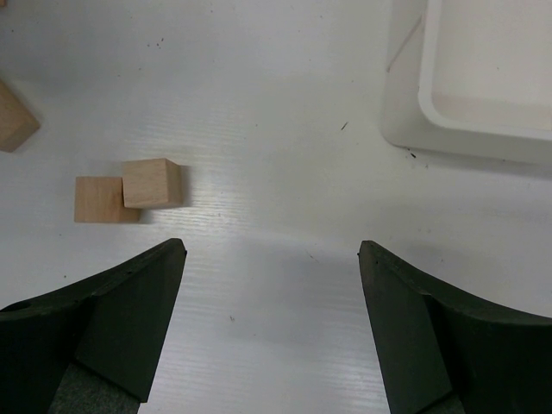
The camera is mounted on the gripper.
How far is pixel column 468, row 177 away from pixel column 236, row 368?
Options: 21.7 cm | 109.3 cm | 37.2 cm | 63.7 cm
21.7 cm
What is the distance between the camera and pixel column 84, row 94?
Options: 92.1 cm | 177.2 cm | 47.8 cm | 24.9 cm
24.9 cm
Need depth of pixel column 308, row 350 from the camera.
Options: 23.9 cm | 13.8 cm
23.9 cm
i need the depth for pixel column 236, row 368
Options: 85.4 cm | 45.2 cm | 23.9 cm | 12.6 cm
23.9 cm
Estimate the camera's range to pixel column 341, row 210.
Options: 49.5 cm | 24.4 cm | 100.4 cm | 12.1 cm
24.4 cm
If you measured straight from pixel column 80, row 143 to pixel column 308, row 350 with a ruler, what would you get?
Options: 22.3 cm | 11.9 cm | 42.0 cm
22.3 cm
